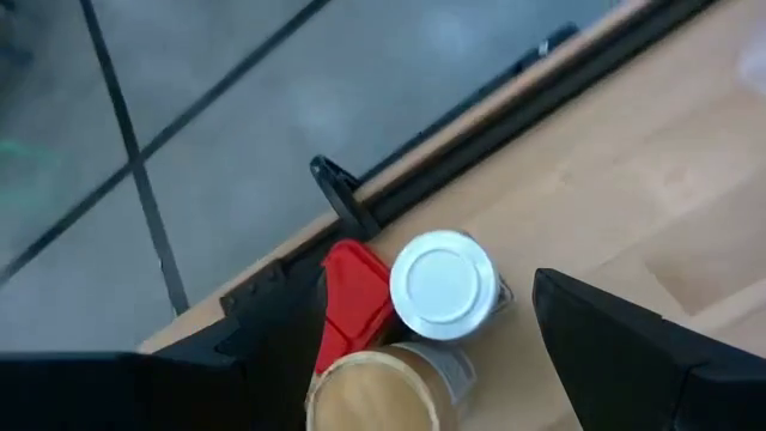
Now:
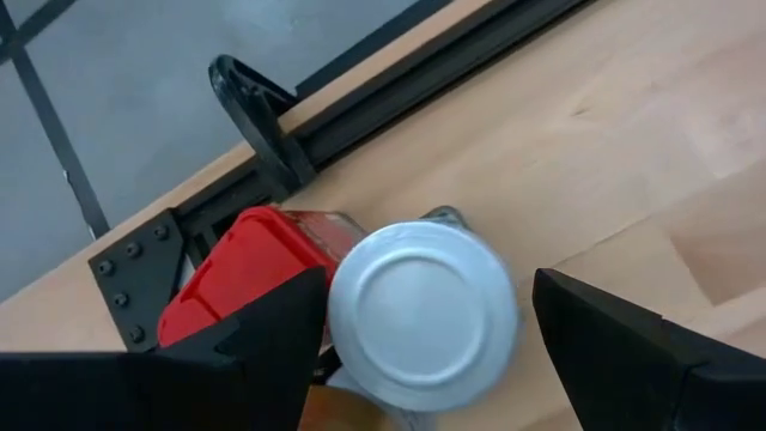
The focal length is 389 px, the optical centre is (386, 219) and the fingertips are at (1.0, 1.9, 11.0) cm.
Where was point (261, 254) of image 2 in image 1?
[350, 269]
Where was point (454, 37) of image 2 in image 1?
[469, 134]
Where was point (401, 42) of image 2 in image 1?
[435, 140]
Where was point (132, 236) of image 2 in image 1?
[251, 279]
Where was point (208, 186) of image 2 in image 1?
[304, 242]
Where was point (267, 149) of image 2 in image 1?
[347, 213]
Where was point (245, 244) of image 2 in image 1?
[341, 264]
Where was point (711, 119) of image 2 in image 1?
[661, 178]
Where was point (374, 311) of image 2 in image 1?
[414, 285]
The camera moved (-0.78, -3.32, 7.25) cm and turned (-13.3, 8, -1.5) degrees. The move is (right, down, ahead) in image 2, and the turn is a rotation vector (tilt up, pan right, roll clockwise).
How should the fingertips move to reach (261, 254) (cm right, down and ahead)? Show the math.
In image 1: (350, 269)
Lens distortion: small
Corrected for the turn = (350, 269) rotated by (13.3, -8, 1.5) degrees = (294, 177)
Shift in y = 177 - 254 = -77 px
Pixels from centre = 177 - 219 = -42 px
Depth = (focal length * move down - pixels from centre * move ahead) / shift = (389 * (-3.32) - (-42) * 7.25) / (-77) = (-1291.48 - (-304.5)) / (-77) = -986.98 / (-77) = 12.8 cm
Right of the camera = (x - centre x) * depth / focal length = (261 - 386) * 12.8 / 389 = -4.1 cm
Down from the camera = (y - centre y) * depth / focal length = (254 - 219) * 12.8 / 389 = 1.2 cm
Offset = (right, down, depth) - fingertips = (-4.1, 1.2, 12.8) - (1.0, 1.9, 11.0) = (-5.1, -0.7, 1.8) cm
Between the fingers? no
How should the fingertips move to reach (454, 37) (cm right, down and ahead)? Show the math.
In image 1: (469, 134)
Lens distortion: small
Corrected for the turn = (469, 134) rotated by (13.3, -8, 1.5) degrees = (421, 37)
Shift in x = 421 - 454 = -33 px
Pixels from centre = 421 - 386 = 35 px
Depth = (focal length * move right - pixels from centre * move ahead) / shift = (389 * (-0.78) - 35 * 7.25) / (-33) = (-303.42 - 253.75) / (-33) = -557.17 / (-33) = 16.9 cm
Right of the camera = (x - centre x) * depth / focal length = (454 - 386) * 16.9 / 389 = 3.0 cm
Down from the camera = (y - centre y) * depth / focal length = (37 - 219) * 16.9 / 389 = -7.9 cm
Offset = (right, down, depth) - fingertips = (3.0, -7.9, 16.9) - (1.0, 1.9, 11.0) = (2.0, -9.8, 5.9) cm
Between the fingers? no
